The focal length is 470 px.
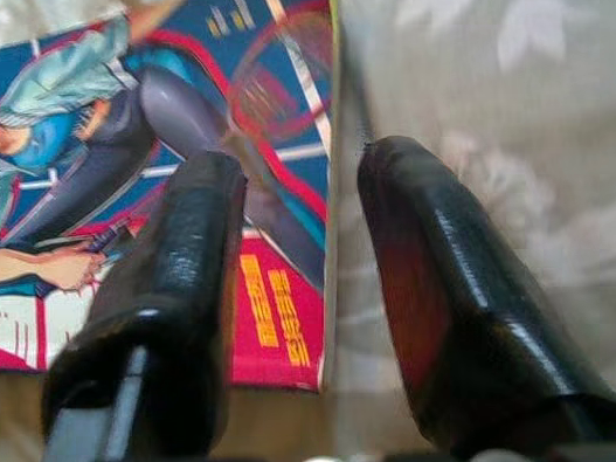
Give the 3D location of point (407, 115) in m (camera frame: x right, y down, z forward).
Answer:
(0.032, -0.038, 0.154)

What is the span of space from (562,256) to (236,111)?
0.112 m

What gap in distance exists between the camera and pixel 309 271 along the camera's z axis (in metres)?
0.137

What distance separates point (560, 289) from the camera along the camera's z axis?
12.4 centimetres

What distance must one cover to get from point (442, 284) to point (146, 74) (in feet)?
0.523

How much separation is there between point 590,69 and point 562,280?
67mm

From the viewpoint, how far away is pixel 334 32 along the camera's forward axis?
0.522ft

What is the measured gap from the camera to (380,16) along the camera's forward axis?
17.2cm

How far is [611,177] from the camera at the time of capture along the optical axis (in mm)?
128

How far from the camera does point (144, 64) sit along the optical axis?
18.4 centimetres

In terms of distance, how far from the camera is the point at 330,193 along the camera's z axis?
14.4 centimetres

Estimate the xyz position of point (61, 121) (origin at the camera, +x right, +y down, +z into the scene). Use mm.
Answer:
(-102, -45, 189)

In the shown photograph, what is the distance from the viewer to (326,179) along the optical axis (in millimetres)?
145

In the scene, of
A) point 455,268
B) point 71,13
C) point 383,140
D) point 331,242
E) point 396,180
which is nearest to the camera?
point 455,268

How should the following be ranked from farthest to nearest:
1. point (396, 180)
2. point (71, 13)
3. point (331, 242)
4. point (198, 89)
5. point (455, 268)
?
point (71, 13)
point (198, 89)
point (331, 242)
point (396, 180)
point (455, 268)

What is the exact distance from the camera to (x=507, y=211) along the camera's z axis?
13.3 cm

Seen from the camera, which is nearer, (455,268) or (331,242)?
(455,268)

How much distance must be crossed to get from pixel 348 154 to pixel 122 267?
98 mm

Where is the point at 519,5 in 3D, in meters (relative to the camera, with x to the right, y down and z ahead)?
(0.071, -0.076, 0.156)

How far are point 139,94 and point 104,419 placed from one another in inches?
5.78

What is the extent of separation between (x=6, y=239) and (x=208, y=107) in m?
0.093

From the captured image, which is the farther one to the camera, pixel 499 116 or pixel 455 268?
pixel 499 116

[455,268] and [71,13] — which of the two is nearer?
[455,268]
